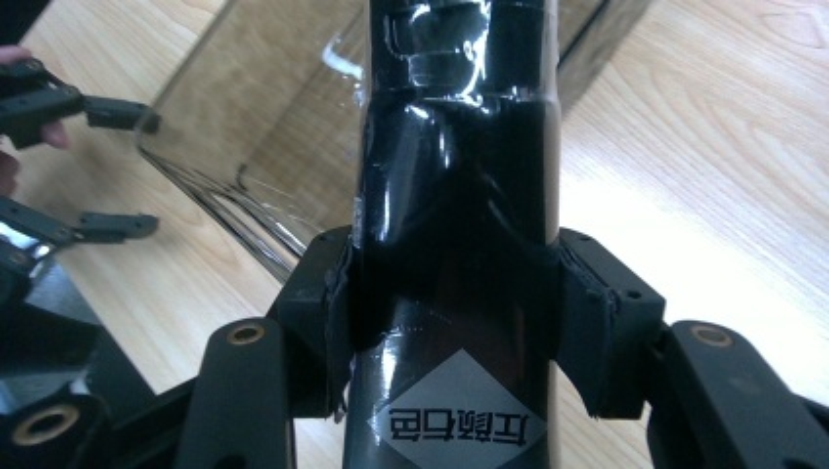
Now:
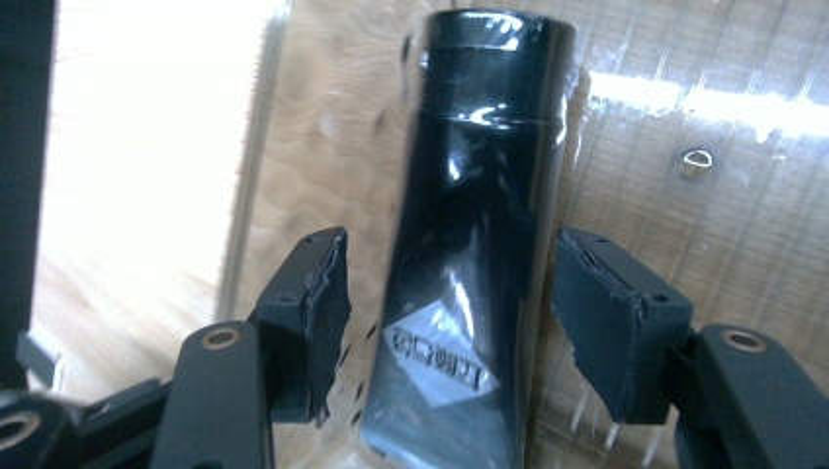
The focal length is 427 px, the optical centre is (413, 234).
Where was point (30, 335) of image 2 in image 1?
out of view
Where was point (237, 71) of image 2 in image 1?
out of view
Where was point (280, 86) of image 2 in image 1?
out of view
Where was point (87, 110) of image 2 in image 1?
out of view
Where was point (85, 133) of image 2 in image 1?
out of view
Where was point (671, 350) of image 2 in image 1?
on the gripper
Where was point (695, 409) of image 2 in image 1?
on the gripper
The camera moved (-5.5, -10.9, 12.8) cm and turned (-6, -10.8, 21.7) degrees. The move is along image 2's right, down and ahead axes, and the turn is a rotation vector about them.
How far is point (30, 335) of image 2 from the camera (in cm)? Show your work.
Same point in image 1: out of view, so can't triangulate
Estimated depth ≈ 29.4 cm
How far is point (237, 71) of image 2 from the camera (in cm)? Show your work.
Same point in image 1: out of view, so can't triangulate
Estimated depth ≈ 18.3 cm
